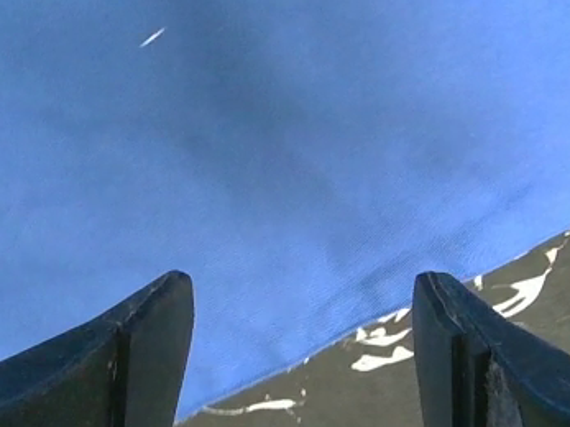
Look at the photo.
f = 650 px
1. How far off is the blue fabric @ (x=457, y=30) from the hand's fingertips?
About 2.9 in straight-line.
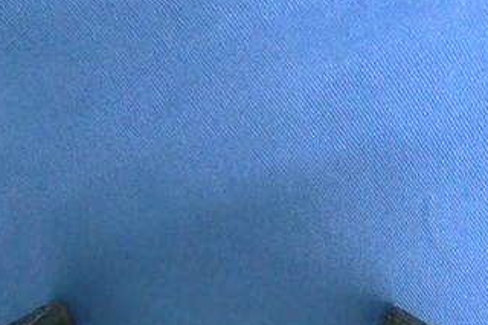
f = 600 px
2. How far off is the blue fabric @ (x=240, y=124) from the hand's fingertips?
About 1.9 in straight-line.
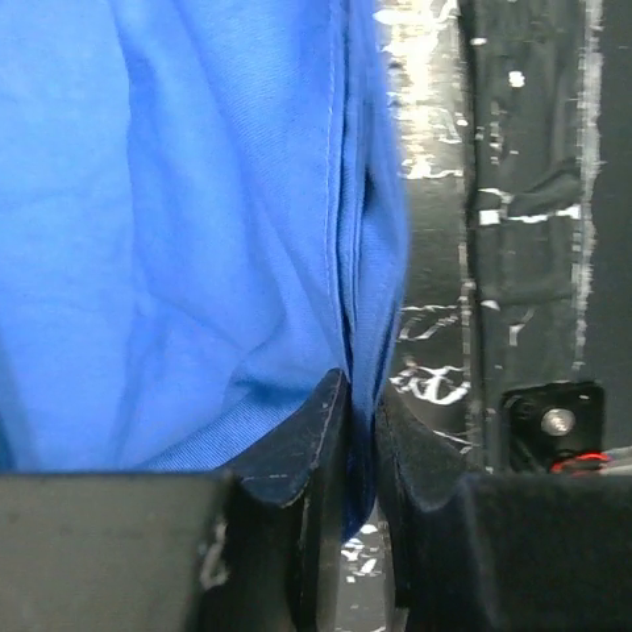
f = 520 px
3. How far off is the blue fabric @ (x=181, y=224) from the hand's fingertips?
About 6.3 in straight-line.
